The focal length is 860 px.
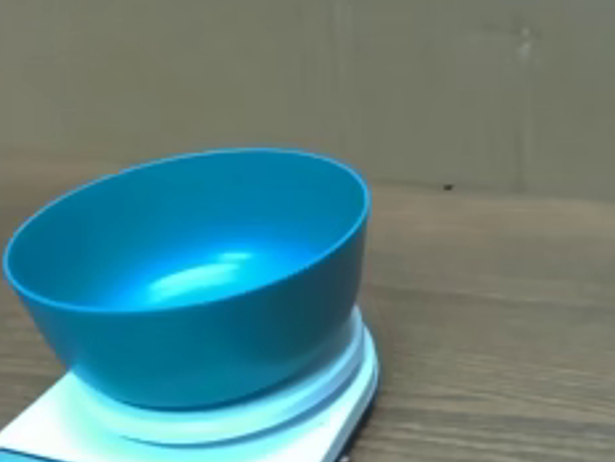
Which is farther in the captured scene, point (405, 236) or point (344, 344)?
point (405, 236)

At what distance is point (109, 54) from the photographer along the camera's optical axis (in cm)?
76.8

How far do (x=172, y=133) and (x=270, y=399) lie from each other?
1.451ft

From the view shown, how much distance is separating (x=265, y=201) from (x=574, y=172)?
0.864ft

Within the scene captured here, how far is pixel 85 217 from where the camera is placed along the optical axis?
45.2 cm

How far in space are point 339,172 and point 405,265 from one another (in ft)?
0.47

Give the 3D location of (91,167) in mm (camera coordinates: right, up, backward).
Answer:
(-198, 59, -806)

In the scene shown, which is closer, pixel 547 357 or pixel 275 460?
pixel 275 460

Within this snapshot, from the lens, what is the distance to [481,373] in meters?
0.44

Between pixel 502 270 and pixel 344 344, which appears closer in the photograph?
pixel 344 344

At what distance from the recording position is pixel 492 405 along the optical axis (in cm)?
41.5

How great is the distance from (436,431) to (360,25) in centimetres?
34.9

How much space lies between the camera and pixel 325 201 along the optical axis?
44.3 cm

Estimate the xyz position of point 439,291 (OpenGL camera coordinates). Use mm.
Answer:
(82, -37, -522)

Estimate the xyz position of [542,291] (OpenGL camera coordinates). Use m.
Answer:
(0.142, -0.036, -0.507)

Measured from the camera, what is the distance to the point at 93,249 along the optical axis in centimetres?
45.5

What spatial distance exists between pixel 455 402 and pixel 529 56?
285mm

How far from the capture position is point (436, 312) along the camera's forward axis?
0.50m

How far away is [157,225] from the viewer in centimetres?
47.4

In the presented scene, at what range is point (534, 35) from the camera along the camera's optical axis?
58.9cm

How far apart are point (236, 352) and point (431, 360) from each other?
0.477 feet

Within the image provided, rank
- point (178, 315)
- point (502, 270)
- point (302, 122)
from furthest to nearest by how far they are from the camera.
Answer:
1. point (302, 122)
2. point (502, 270)
3. point (178, 315)

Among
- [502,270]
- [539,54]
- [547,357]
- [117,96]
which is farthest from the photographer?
[117,96]
